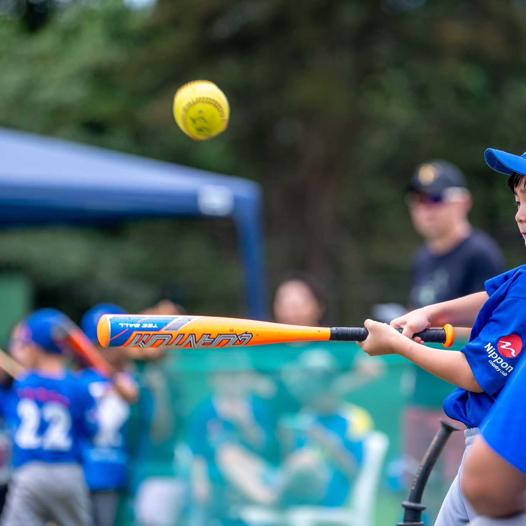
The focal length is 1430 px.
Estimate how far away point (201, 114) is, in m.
6.687
